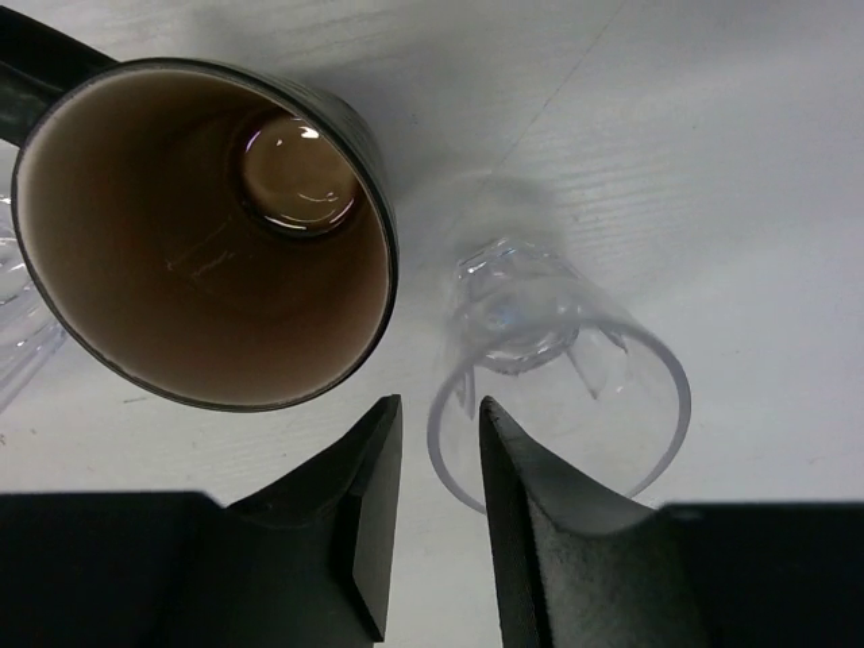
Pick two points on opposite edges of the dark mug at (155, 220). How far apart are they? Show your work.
Real size ≈ 6.7 cm
Opposite edges: (12, 184), (396, 282)
Size in the image = √((396 - 12)² + (282 - 184)²) = 396 px
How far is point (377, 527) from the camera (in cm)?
9.2
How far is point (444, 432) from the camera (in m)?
0.219
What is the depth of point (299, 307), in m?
0.133
